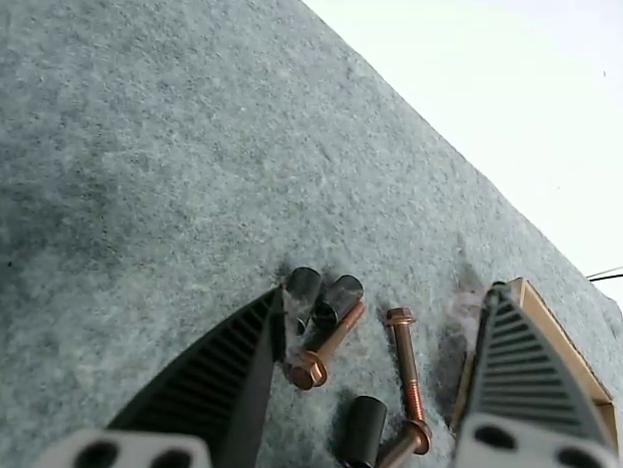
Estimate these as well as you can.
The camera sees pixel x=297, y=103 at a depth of 0.328 m.
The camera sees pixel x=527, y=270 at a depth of 0.506 m.
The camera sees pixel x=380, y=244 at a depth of 0.323 m.
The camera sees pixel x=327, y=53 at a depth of 0.390 m.
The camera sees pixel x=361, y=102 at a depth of 0.396 m.
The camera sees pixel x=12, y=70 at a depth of 0.189 m.
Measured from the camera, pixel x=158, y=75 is 0.245 m away.
